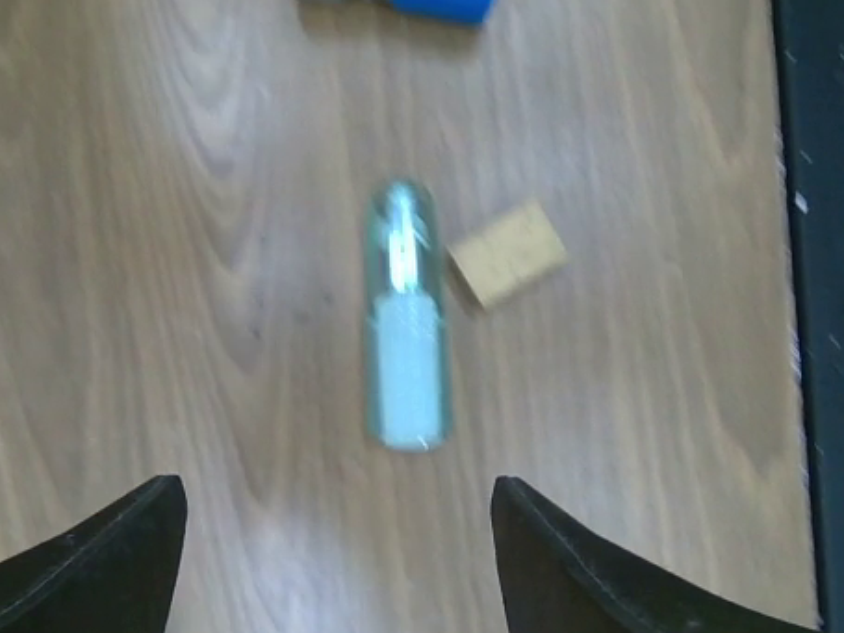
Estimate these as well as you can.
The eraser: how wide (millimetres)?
23
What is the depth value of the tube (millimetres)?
231
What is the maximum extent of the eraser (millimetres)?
34
